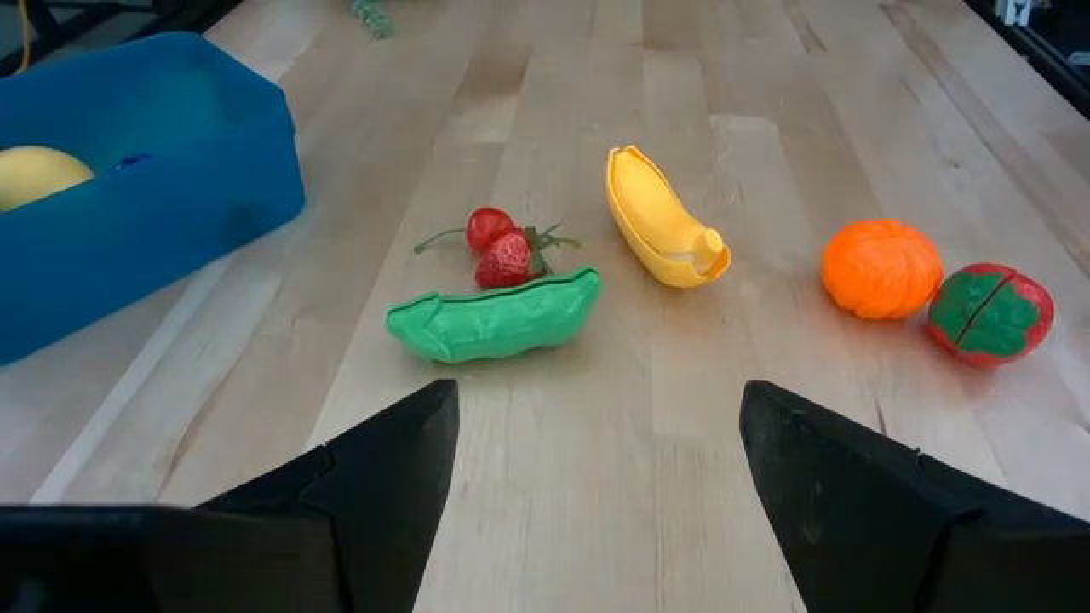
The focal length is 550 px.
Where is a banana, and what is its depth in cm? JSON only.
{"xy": [678, 247], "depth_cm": 25.2}
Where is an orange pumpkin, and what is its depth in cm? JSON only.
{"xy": [879, 257], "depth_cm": 24.6}
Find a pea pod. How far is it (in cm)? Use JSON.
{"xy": [513, 320], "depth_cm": 23.0}
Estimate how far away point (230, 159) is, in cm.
26.6
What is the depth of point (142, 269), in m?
0.262
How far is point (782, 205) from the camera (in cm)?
32.6
